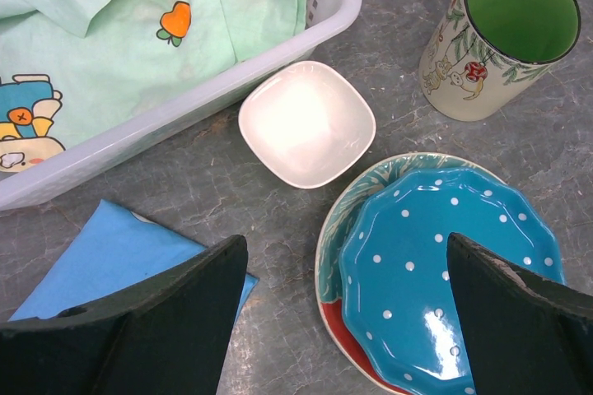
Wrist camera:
Operator: A hand reaching in from which edge of the photo is less likely to knock the blue white-dotted plate at pixel <440, 202>, right or left? Answer in JSON.
Robot: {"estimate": "left"}
Operator: To slide the blue white-dotted plate at pixel <440, 202> toward the centre of the photo, which side of it should you push on, left or right? Answer in JSON.
Robot: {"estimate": "right"}
